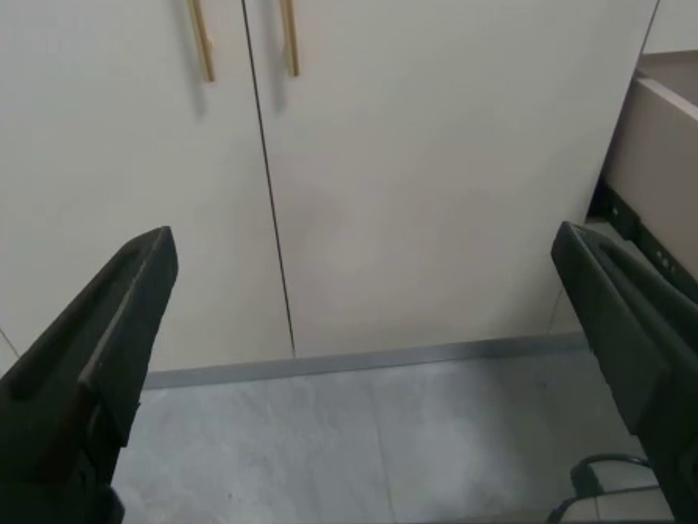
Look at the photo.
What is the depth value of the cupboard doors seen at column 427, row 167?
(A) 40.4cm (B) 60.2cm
B
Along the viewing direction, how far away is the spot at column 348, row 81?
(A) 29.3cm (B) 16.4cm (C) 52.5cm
C
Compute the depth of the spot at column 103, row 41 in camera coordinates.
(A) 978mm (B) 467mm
B
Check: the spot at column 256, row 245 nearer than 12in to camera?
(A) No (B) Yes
A
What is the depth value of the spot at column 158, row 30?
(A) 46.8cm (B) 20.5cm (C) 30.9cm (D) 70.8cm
A
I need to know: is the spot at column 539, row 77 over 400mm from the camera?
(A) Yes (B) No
A
